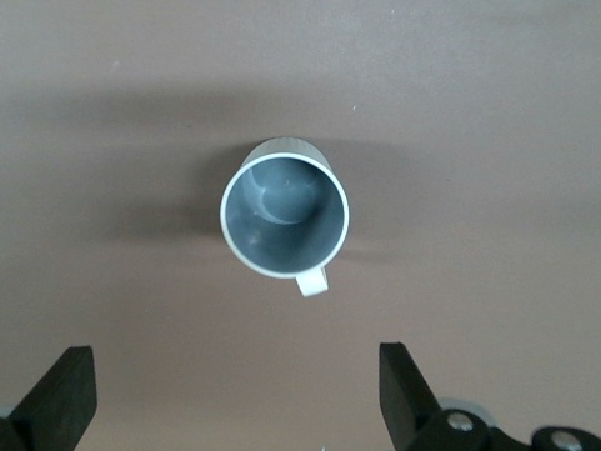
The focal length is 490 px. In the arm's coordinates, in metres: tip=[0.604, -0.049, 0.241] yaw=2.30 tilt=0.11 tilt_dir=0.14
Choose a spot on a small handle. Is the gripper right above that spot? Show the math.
Small handle: at (309, 282)
Spot straight below the gripper: (272, 187)
Offset right in the picture ~ 0.029 m
Offset up in the picture ~ -0.055 m
Picture right, in the arm's axes = (cos(yaw), sin(yaw)) = (cos(2.30), sin(2.30)) = (-0.666, 0.746)
Picture up, in the arm's axes = (-sin(yaw), cos(yaw)) = (-0.746, -0.666)
Move = offset right * picture right + offset up * picture up = 0.029 * (-0.666, 0.746) + (-0.055) * (-0.746, -0.666) = (0.022, 0.058) m
Goal = tip + move = (0.604, -0.049) + (0.022, 0.058) = (0.626, 0.009) m
Distance to move = sqrt(0.022**2 + 0.058**2) = 0.062 m
Lined up (within 0.02 m)? 0.062 >= 0.02, so no
